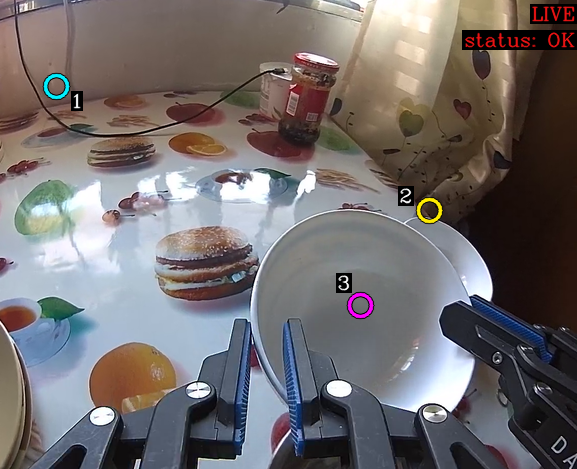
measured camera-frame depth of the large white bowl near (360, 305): 15.8 cm
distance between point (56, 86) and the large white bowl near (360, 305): 60.9 cm
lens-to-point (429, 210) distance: 59.9 cm
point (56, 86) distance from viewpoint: 40.8 cm
